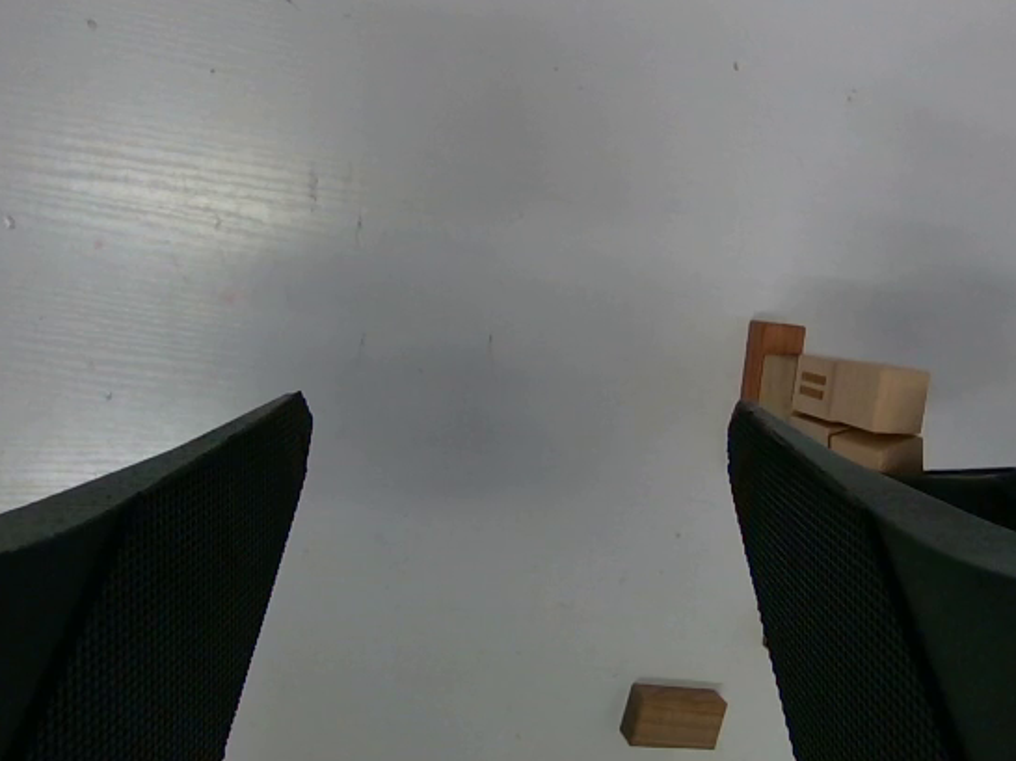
If the camera pans left, does the tan cube @ (877,399) leave the frame earlier or later than whatever is at the centre right now? -> earlier
If the image were flipped vertically, which would be further left, the tan cube @ (877,399) or the dark brown wood block @ (663,715)? -> the dark brown wood block
